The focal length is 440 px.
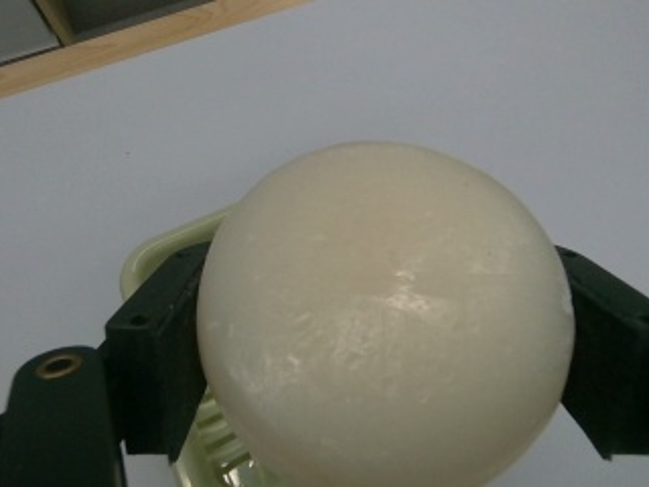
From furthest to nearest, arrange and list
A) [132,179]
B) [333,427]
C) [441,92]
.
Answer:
[441,92]
[132,179]
[333,427]

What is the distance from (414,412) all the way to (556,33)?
0.33 m

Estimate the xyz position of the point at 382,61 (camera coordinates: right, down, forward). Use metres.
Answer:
(0.039, -0.122, 0.296)

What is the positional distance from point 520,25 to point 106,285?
31.7cm

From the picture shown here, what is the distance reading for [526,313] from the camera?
0.226ft

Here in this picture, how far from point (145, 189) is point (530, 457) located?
23.1 centimetres

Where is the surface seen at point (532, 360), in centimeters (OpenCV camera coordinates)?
(3.2, 1.8, 6.7)

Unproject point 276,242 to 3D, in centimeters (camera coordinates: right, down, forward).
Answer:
(-0.8, 0.0, 7.4)

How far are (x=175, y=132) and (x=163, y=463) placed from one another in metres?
0.19

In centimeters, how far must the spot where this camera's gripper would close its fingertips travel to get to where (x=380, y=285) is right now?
4.5

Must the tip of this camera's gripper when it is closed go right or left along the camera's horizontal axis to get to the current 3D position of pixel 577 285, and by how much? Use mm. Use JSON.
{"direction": "right", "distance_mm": 37}

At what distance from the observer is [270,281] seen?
0.233 feet

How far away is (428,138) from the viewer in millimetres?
261

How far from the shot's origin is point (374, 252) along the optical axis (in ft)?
0.23

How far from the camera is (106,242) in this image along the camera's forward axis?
0.767 feet

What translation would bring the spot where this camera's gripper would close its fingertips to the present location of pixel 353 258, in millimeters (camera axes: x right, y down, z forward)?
(-4, -5, -43)

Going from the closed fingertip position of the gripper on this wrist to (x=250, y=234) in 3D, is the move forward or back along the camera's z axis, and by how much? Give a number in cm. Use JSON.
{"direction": "back", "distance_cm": 3.7}

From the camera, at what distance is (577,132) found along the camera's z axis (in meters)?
0.26

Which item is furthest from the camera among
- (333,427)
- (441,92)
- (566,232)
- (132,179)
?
(441,92)

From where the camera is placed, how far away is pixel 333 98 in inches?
11.06

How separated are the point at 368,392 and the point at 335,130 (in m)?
0.22

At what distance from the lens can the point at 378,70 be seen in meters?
0.29

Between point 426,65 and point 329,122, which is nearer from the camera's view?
point 329,122

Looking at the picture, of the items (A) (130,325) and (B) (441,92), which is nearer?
(A) (130,325)

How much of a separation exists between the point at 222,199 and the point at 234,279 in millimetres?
179

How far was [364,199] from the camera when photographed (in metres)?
0.08

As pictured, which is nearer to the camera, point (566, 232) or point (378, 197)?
point (378, 197)
